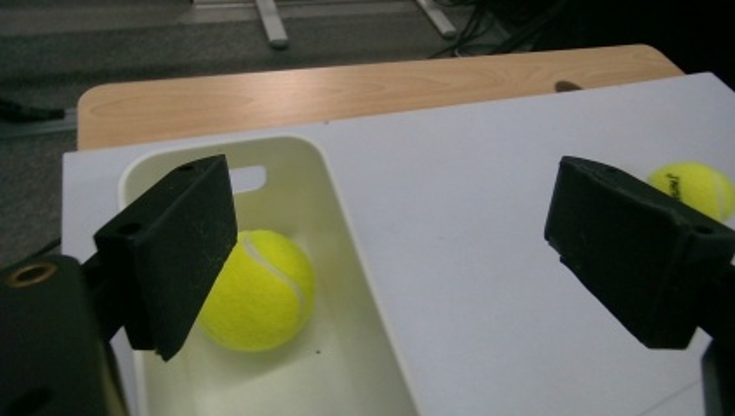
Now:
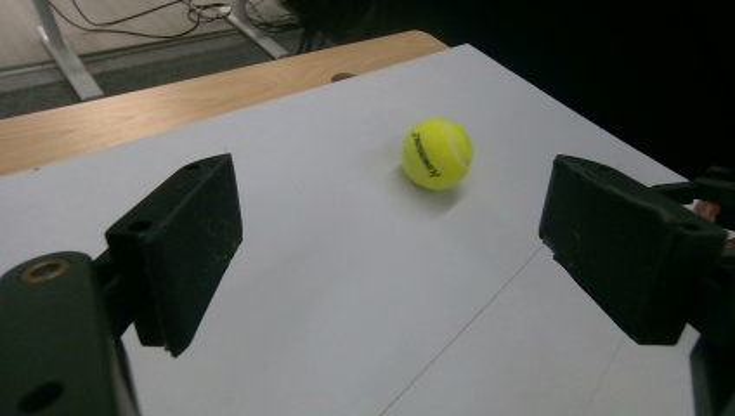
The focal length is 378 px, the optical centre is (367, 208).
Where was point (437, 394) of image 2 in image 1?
out of view
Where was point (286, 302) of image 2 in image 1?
[522, 304]
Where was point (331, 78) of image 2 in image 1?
[555, 87]
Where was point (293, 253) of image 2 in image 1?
[528, 260]
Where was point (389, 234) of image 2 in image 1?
hidden
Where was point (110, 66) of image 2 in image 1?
[295, 13]
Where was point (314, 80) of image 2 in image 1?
[537, 85]
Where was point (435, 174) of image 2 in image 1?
hidden
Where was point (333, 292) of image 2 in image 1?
[563, 308]
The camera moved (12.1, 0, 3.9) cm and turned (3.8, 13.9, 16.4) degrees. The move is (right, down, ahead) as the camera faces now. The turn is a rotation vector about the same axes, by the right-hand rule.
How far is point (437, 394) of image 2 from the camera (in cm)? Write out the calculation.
Same point in image 1: out of view, so can't triangulate
Depth by eye ≈ 24.2 cm
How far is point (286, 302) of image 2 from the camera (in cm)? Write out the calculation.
Same point in image 1: (522, 304)
Lens distortion: small
Without the rotation = (522, 304) rotated by (-3.8, -13.9, -16.4) degrees = (448, 290)
Parallax in x = 448 - 286 = 162 px
Pixels from centre = 448 - 367 = 81 px
Depth = (focal length * move right - pixels from centre * move ahead) / parallax = (378 * 12.1 - 81 * 3.9) / 162 = (4573.8 - 315.9) / 162 = 4257.9 / 162 = 26.3 cm
